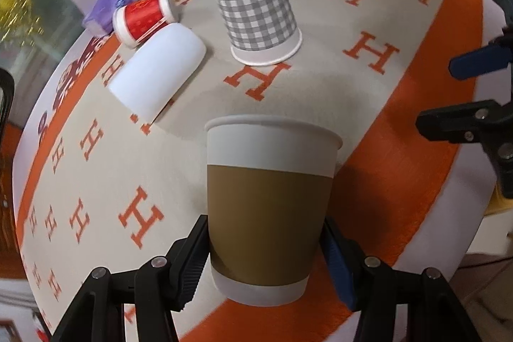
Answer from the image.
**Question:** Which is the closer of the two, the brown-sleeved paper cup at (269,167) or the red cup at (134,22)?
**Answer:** The brown-sleeved paper cup.

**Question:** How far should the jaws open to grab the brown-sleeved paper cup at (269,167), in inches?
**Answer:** 2.2 inches.

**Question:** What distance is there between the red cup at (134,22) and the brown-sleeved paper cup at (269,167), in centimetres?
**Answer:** 28.0 centimetres.

